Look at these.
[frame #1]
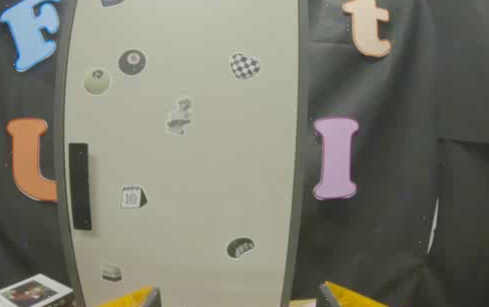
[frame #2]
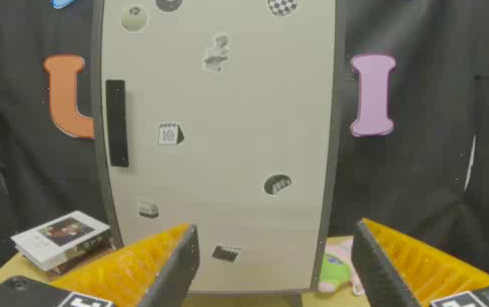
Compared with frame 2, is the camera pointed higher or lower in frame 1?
Higher
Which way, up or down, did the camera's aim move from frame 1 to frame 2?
Down
